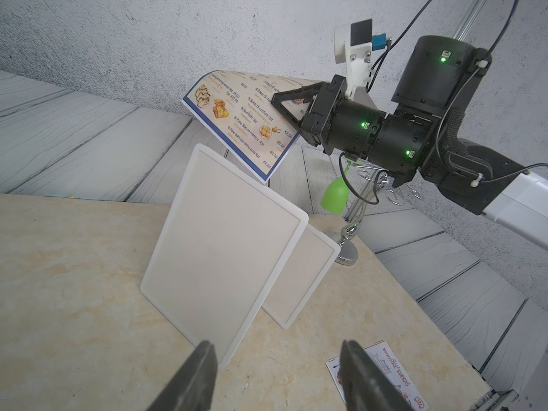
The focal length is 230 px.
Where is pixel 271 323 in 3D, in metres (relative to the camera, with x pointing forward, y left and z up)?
(0.494, 0.006, -0.243)

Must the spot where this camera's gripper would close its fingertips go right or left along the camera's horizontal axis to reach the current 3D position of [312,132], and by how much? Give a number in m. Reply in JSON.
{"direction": "right", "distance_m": 0.045}

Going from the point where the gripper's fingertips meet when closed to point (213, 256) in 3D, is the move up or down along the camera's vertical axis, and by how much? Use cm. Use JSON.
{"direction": "down", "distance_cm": 2.4}

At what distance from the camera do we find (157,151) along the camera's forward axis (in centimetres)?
59.6

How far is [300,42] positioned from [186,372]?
71.2 centimetres

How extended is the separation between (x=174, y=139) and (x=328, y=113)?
474 millimetres

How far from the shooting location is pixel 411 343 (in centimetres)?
60.2

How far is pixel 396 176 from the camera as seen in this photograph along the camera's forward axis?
279 mm

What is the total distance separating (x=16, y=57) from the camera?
420 mm

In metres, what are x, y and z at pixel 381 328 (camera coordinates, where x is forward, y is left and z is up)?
(0.603, -0.287, -0.310)

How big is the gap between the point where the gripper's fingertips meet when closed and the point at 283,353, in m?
0.423

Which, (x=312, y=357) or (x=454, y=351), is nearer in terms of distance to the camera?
(x=312, y=357)

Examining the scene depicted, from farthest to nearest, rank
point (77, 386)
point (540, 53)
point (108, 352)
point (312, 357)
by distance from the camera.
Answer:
point (540, 53) → point (312, 357) → point (108, 352) → point (77, 386)

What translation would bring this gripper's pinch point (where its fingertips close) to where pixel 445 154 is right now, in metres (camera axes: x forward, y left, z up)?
(0.147, -0.176, 0.104)

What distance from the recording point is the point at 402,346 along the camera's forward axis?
1.907 feet

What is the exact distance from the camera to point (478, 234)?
68.6 centimetres

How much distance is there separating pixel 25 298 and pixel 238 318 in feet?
1.098

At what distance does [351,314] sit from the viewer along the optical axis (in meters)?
0.603

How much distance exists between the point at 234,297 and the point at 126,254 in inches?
10.70

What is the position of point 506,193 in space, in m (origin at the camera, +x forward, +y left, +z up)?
(0.236, -0.236, 0.012)

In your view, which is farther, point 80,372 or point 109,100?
point 109,100

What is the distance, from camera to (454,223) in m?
0.740

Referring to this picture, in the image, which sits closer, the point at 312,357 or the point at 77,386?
the point at 77,386

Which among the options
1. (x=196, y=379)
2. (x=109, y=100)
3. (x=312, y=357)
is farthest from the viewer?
(x=109, y=100)

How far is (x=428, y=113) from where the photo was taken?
248 millimetres

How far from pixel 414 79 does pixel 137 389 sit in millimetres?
518

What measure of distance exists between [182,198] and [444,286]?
838 mm
